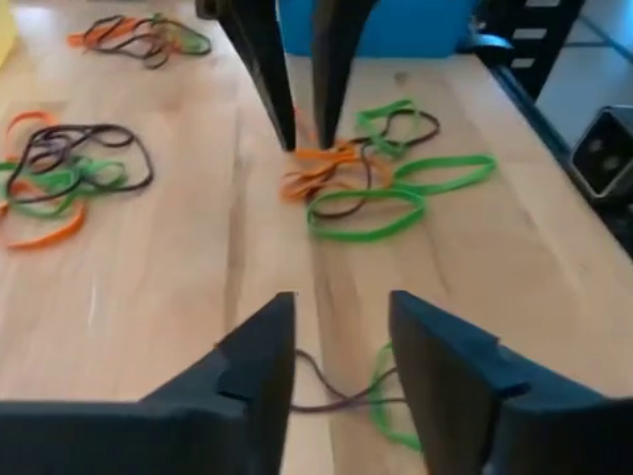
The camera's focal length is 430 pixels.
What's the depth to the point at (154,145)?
Looks like 31cm.
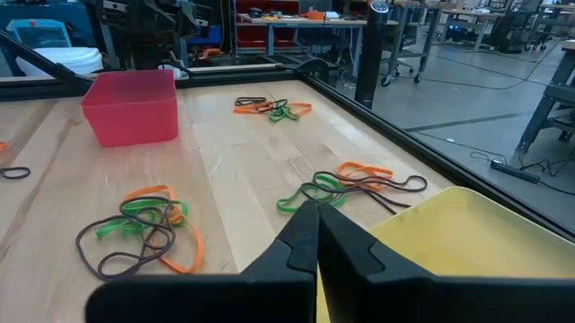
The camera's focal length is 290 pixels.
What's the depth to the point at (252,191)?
Looks like 35cm.
